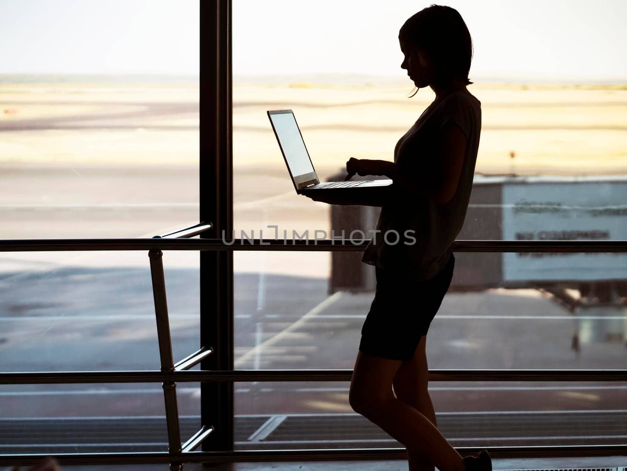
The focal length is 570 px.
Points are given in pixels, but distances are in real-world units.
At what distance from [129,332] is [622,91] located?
534 centimetres

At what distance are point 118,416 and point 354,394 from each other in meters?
3.45

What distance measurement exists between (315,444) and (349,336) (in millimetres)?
3445

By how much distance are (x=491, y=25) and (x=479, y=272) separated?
3.66 metres

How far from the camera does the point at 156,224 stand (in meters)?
4.14

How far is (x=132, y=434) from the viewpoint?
11.8ft

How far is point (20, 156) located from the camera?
3436 mm

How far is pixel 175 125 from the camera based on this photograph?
2.42 meters

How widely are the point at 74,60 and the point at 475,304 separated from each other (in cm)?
540

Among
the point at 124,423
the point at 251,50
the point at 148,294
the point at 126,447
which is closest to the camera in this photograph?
the point at 251,50

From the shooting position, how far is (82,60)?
2.65 meters

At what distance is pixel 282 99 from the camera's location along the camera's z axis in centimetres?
243

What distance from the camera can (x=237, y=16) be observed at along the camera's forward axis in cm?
202

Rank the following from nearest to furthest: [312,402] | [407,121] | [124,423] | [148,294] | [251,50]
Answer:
[251,50], [407,121], [124,423], [312,402], [148,294]

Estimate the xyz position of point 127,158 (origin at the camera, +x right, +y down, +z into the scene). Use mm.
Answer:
(-950, -394, 2909)

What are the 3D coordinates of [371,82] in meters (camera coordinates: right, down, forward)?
(0.26, -0.68, 2.55)

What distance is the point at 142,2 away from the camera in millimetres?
2415

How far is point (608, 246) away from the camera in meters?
1.39

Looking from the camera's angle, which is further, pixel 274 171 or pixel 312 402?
pixel 312 402

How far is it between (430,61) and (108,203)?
3310mm

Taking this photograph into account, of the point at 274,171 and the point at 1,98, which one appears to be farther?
the point at 1,98

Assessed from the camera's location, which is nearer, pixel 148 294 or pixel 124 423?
pixel 124 423

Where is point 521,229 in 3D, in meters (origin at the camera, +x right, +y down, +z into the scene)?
(1.46, -0.04, 3.97)
